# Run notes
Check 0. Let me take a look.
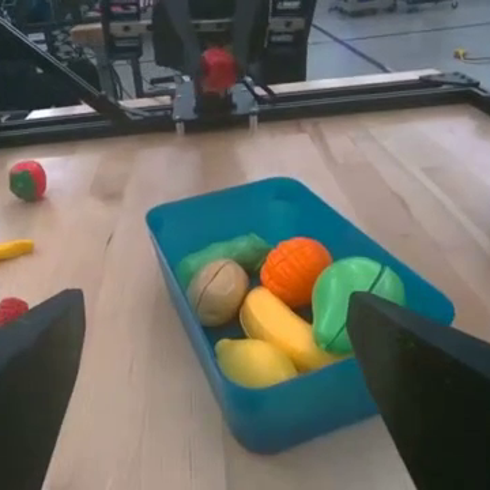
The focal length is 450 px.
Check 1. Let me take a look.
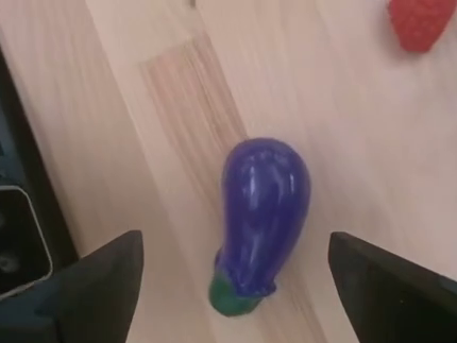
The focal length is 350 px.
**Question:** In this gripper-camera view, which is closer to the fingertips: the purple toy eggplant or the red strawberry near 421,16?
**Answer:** The purple toy eggplant.

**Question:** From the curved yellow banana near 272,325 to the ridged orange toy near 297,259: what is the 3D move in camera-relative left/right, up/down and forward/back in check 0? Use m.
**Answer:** Right by 0.023m, then up by 0.041m, then forward by 0.030m.

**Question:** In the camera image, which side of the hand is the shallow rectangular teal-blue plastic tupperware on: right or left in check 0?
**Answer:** Right.

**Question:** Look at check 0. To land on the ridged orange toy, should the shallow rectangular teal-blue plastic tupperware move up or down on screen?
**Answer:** Up.

